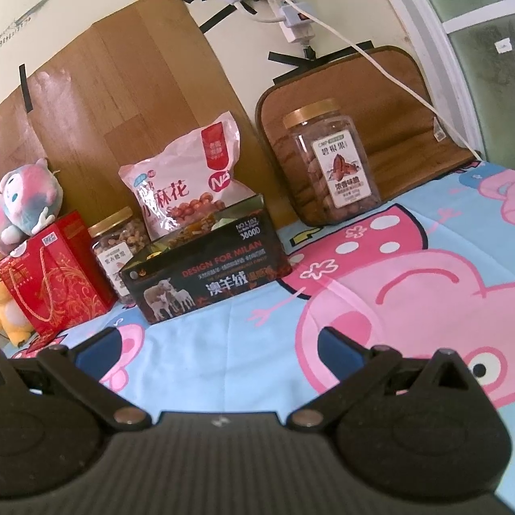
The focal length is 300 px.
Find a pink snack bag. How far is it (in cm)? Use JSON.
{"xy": [186, 182], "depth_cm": 49.2}
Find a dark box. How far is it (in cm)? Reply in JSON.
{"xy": [193, 267], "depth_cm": 35.4}
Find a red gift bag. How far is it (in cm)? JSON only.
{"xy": [52, 275], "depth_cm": 50.8}
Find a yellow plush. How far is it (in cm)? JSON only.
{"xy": [8, 318], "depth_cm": 56.5}
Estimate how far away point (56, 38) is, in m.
0.45
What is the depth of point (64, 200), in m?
0.59
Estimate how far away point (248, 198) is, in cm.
48.4
